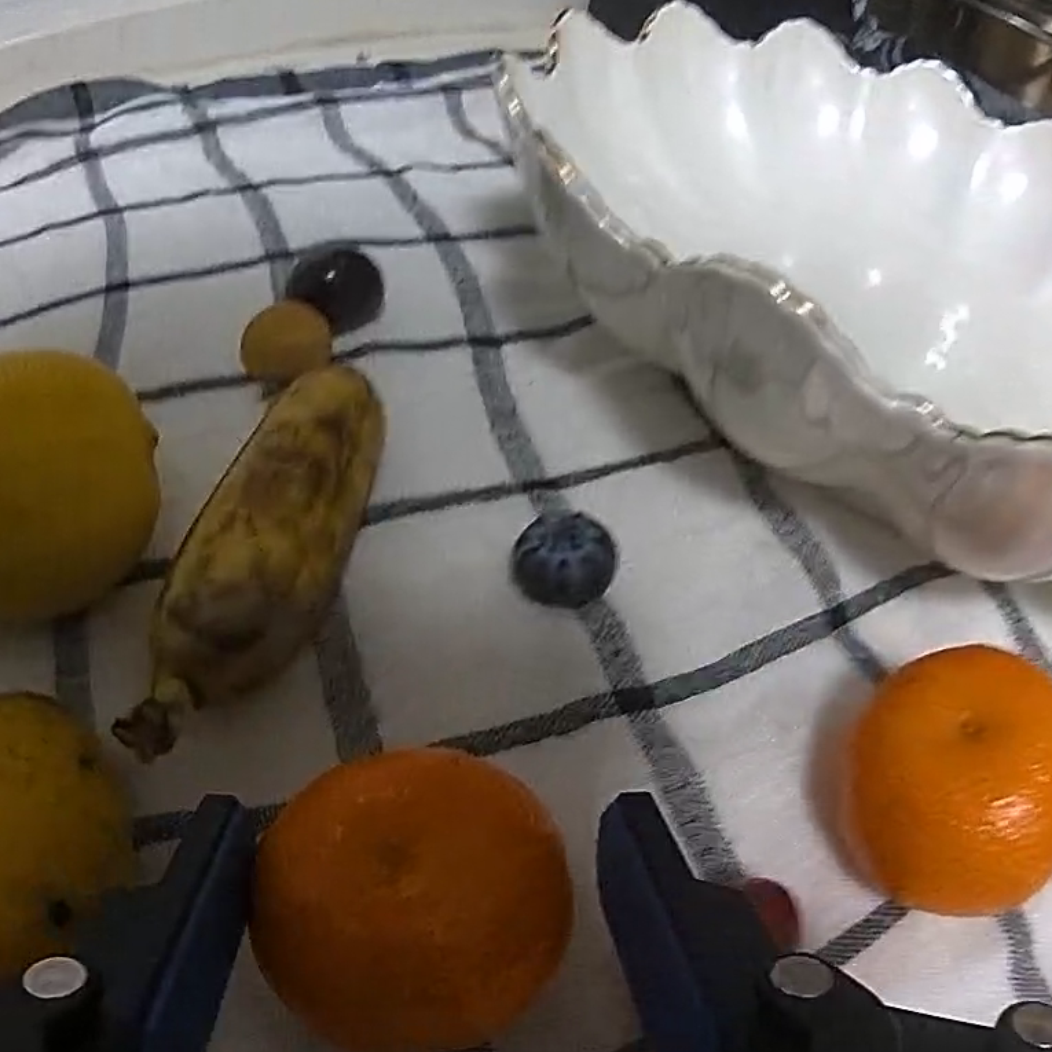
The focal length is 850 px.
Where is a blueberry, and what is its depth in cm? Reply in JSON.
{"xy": [563, 559], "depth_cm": 16.4}
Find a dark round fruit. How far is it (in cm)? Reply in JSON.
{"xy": [337, 289], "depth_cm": 21.7}
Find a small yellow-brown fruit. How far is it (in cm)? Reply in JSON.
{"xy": [286, 340], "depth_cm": 20.4}
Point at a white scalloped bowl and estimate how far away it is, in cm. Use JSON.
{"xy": [937, 293], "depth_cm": 25.0}
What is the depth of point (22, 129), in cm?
33.4
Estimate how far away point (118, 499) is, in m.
0.149
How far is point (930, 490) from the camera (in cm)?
13.4
